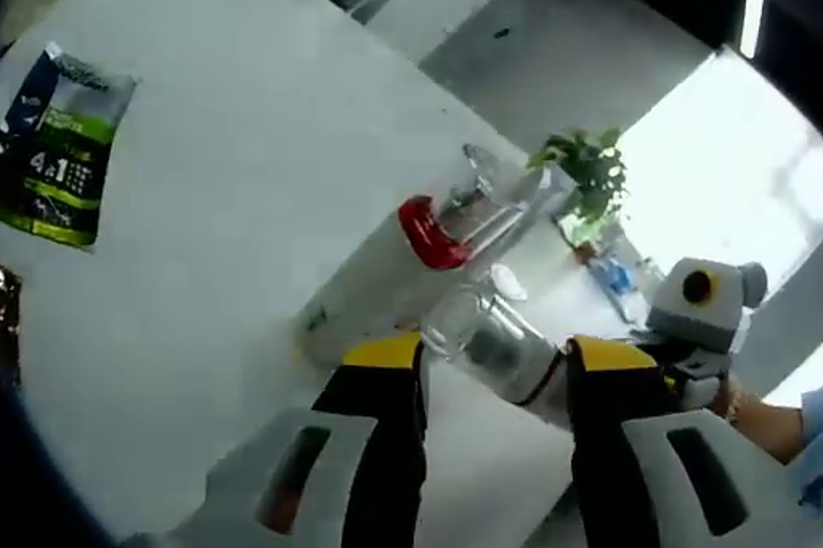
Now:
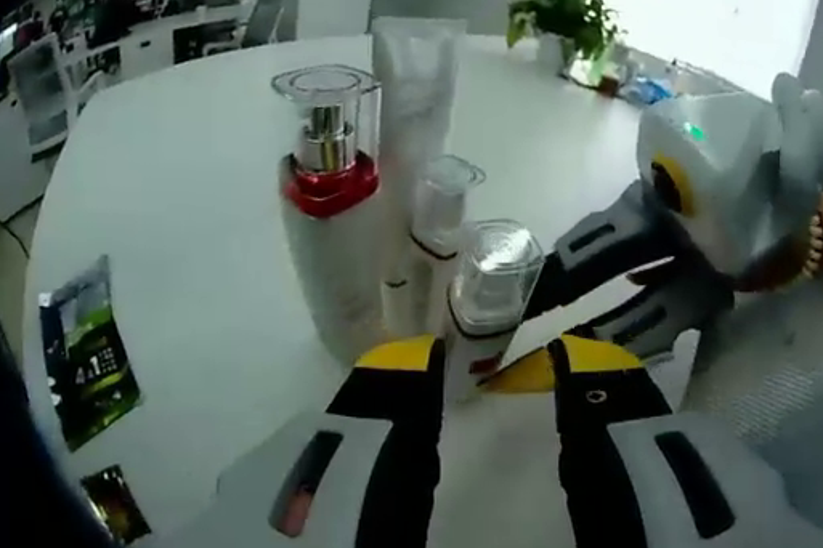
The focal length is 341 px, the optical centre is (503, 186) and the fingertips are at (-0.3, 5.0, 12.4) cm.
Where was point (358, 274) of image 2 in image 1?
[387, 313]
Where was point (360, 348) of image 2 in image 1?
[347, 348]
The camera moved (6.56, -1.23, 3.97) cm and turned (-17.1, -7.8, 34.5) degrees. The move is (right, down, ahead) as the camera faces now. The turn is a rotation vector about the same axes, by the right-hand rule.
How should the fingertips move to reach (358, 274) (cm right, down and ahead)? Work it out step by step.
Same point in image 1: (387, 313)
Lens distortion: too large to triangulate
Depth by eye ≈ 14.3 cm
Right of the camera ≈ -6.7 cm
Down from the camera ≈ 4.1 cm
From the fingertips = (right, down, depth) - fingertips = (-6.7, 4.1, 14.3) - (-0.3, 5.0, 12.4) = (-6.4, -0.9, 1.9) cm
If I closed now, would that point be between the fingertips? no
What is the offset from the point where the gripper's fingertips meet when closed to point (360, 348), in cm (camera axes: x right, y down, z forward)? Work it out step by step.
Same point in image 1: (347, 348)
Lens distortion: too large to triangulate
Depth by eye ≈ 16.8 cm
Right of the camera ≈ -8.3 cm
Down from the camera ≈ 9.4 cm
From the fingertips = (right, down, depth) - fingertips = (-8.3, 9.4, 16.8) - (-0.3, 5.0, 12.4) = (-8.0, 4.4, 4.4) cm
If I closed now, would that point be between the fingertips? no
